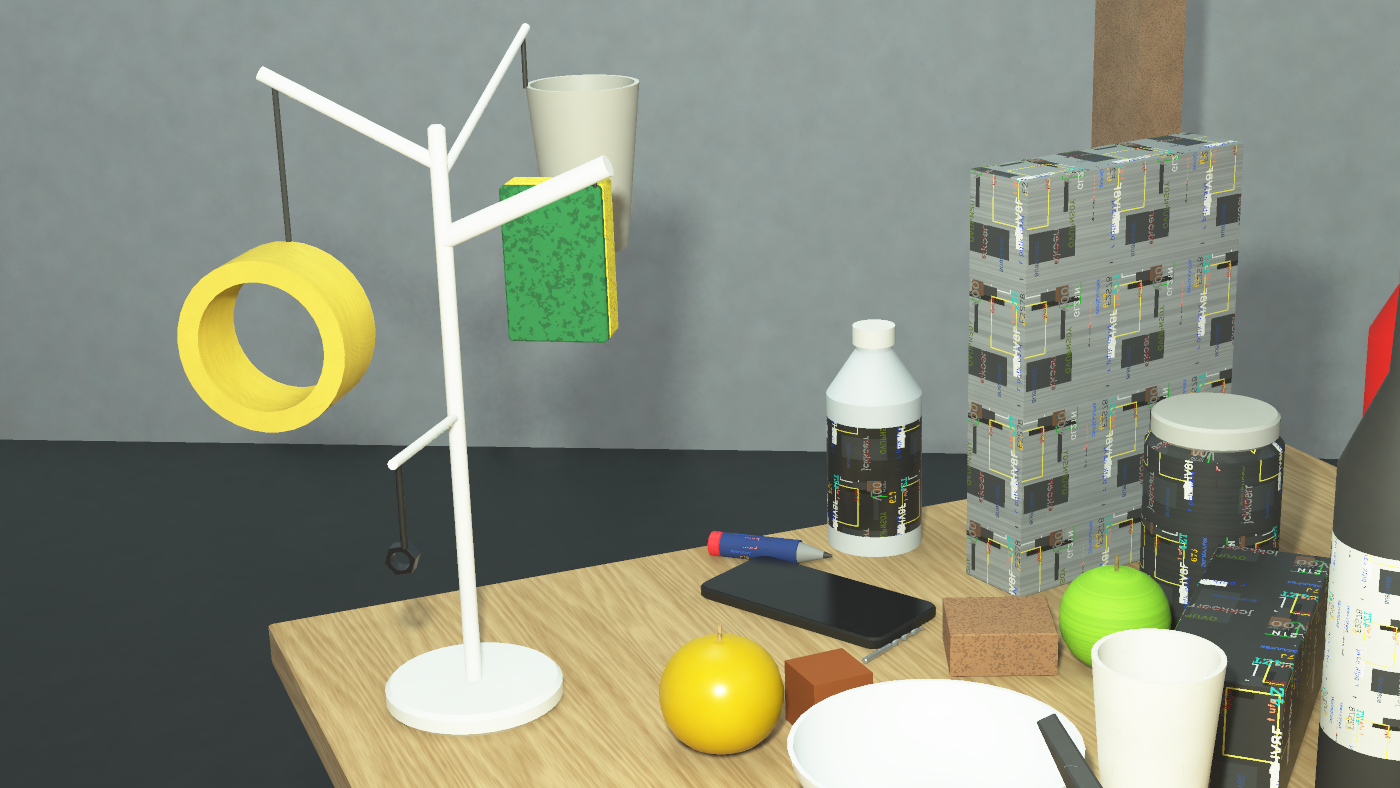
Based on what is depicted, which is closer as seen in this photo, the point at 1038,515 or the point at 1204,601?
the point at 1204,601

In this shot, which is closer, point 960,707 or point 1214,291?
point 960,707

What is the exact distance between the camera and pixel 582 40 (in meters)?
3.851

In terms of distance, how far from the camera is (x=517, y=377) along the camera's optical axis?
407.5cm

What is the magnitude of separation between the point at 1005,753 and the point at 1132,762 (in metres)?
0.133

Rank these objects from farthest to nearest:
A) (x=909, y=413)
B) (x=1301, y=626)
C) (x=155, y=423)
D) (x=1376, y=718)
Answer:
(x=155, y=423) → (x=909, y=413) → (x=1301, y=626) → (x=1376, y=718)

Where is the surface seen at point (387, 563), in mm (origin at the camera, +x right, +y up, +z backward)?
(-171, -93, -1104)

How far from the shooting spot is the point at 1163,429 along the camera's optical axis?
125.8 centimetres

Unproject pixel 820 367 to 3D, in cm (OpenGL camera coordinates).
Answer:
(23.8, 5.2, -398.7)

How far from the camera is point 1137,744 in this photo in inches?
38.82

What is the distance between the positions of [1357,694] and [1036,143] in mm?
2841

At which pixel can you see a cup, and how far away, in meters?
(588, 132), 1.281 meters

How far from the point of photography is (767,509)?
12.260 ft

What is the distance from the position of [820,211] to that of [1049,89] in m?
0.488

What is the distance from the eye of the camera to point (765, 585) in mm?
1368

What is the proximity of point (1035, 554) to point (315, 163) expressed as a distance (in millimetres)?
2875

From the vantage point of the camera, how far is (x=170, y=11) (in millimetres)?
3938

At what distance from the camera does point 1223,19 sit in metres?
3.689
